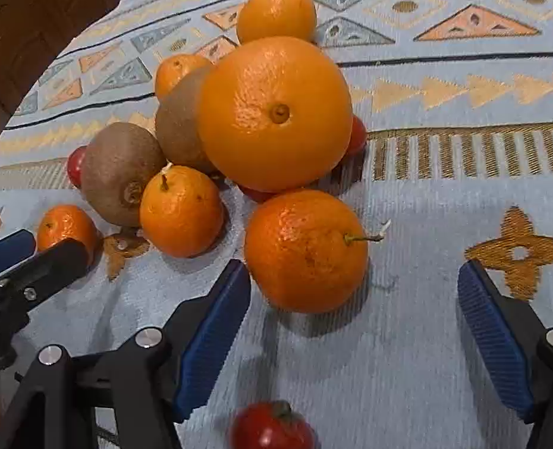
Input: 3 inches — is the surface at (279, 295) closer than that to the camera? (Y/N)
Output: N.
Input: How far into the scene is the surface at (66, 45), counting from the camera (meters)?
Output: 1.144 meters.
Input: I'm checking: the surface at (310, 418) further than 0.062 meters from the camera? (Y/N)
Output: Y.
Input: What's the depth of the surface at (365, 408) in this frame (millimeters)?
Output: 119 millimeters.
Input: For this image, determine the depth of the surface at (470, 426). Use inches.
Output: 4.0 inches.
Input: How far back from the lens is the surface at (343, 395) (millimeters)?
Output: 124 millimeters.
